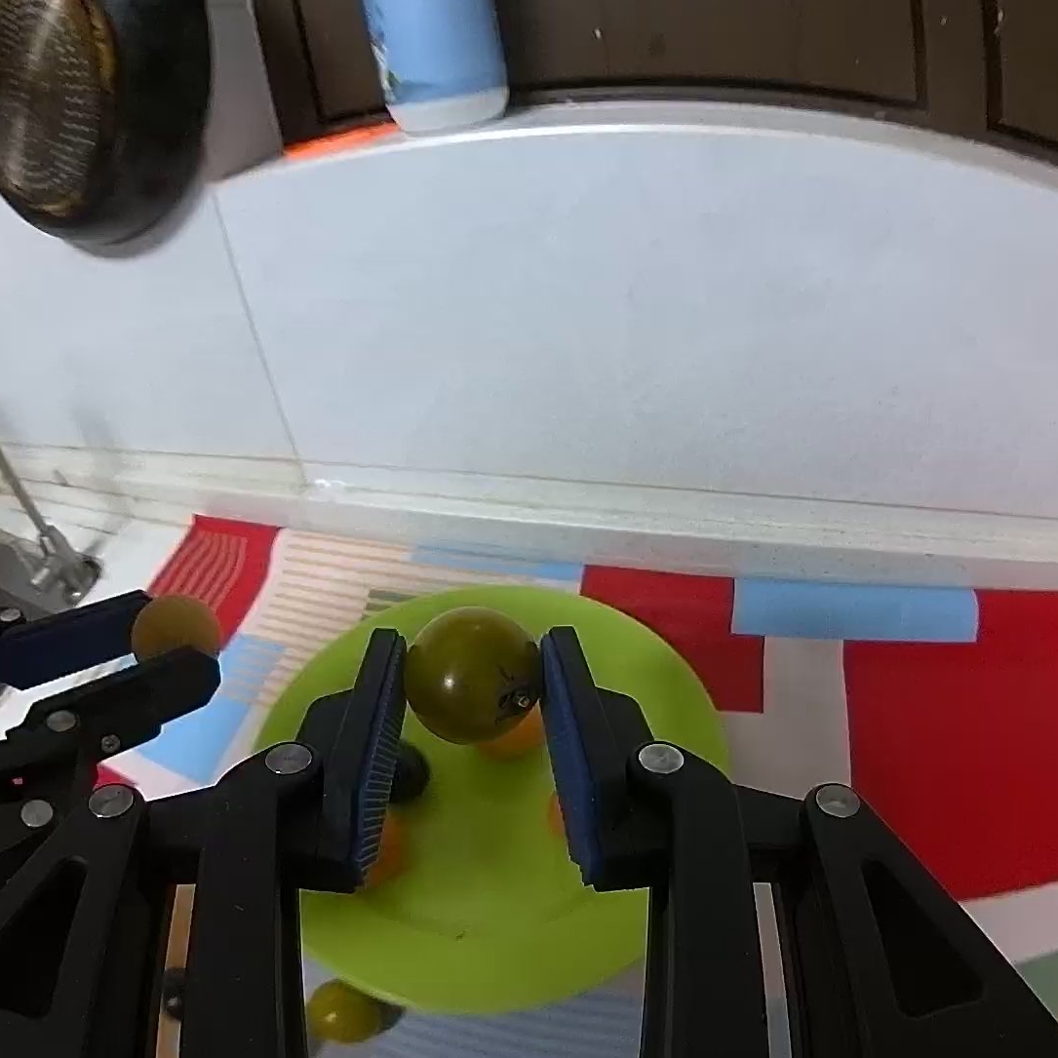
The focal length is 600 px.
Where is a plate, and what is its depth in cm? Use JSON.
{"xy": [492, 923], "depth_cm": 19.2}
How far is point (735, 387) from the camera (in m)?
0.26
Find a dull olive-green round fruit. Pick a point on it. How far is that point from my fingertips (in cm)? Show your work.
Where the fingertips would meet: at (477, 648), depth: about 12.9 cm
Dull olive-green round fruit: at (471, 668), depth: about 10.6 cm
Ahead = object depth - fingertip depth = 10.6 - 12.9 = -2.3 cm
Right of the fingertips: about -0.1 cm
Down from the fingertips: about -0.3 cm
Distance = sqrt(ahead^2 + right^2 + down^2) = sqrt((-2.3)^2 + (-0.1)^2 + (-0.3)^2) = 2.3 cm
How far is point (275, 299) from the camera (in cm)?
30.4
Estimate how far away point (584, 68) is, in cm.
24.4
